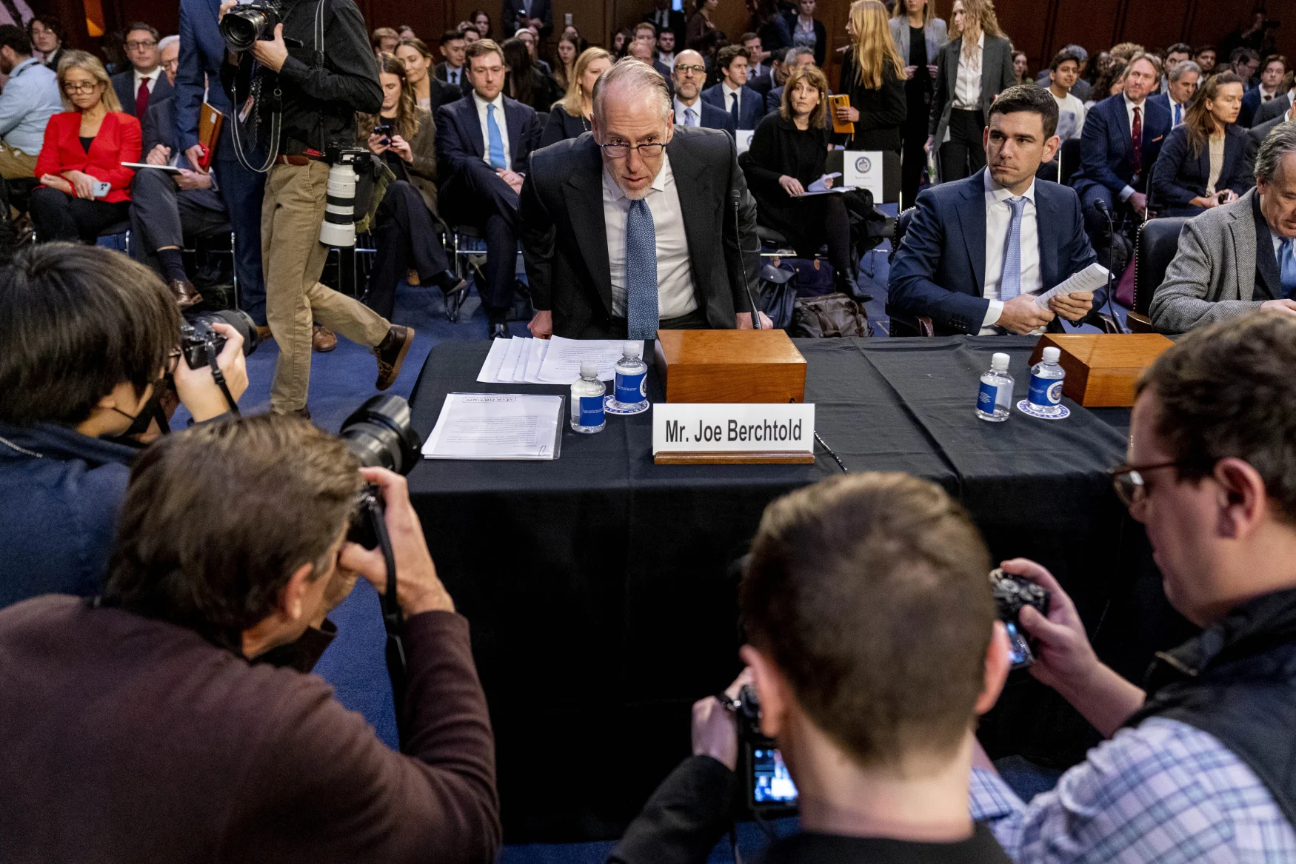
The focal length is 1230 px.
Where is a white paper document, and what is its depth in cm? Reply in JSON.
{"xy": [497, 426], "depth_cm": 224.3}
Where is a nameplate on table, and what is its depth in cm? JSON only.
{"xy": [732, 433], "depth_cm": 214.1}
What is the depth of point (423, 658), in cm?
162.7
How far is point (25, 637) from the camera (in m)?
1.395
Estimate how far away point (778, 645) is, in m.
1.296
